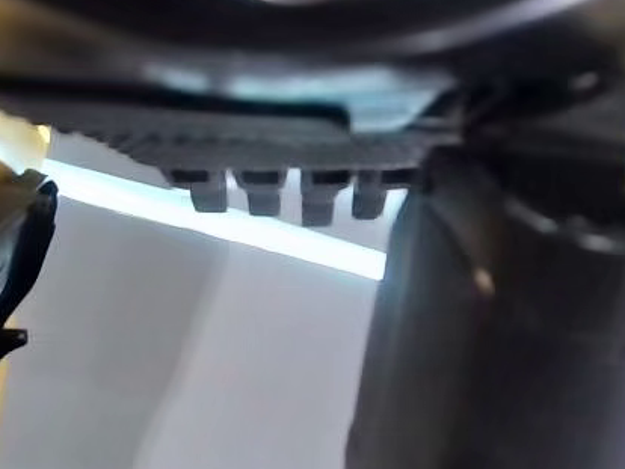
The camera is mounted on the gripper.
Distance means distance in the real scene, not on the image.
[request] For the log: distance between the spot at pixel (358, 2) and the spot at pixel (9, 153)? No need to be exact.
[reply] The distance is about 5 inches.
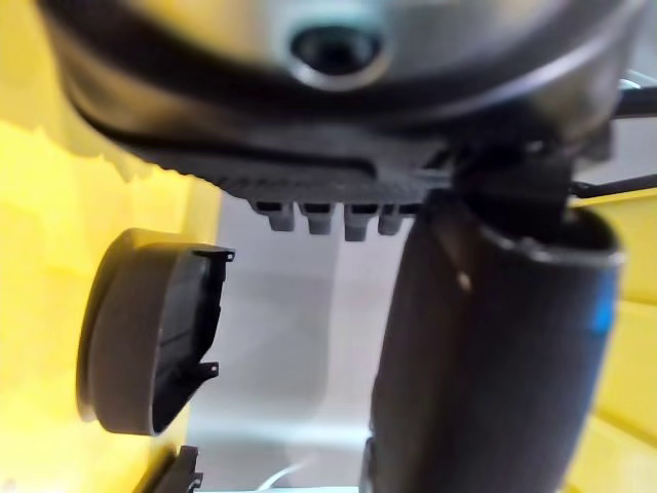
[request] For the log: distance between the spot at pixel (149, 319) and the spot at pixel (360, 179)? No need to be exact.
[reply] The distance is about 7 inches.
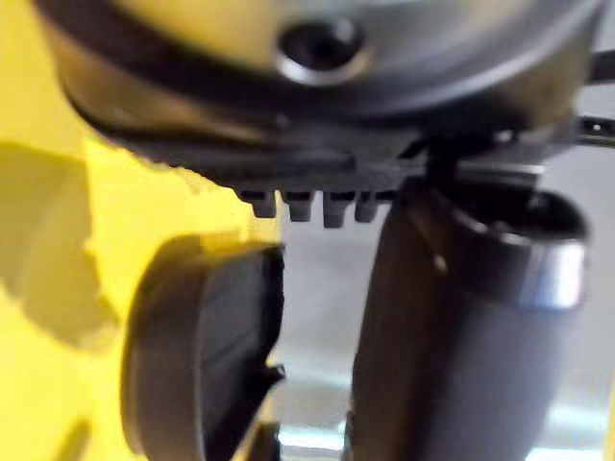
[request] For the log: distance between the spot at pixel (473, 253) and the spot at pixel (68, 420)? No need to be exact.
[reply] The distance is about 6 inches.
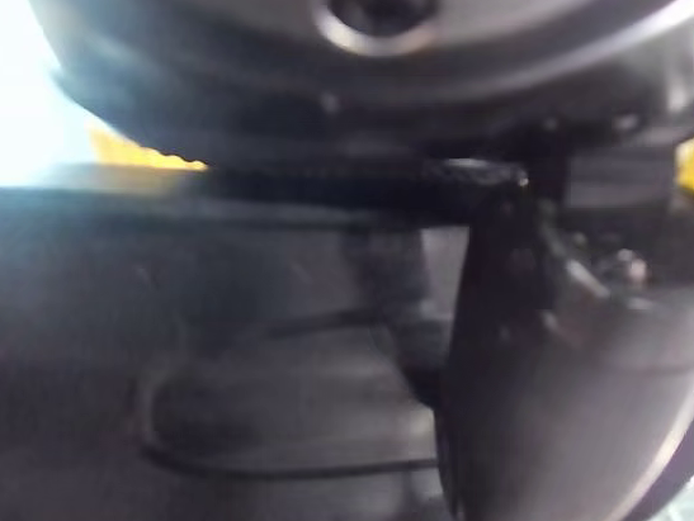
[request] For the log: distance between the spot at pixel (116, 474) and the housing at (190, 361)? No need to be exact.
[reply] The distance is about 1 inch.
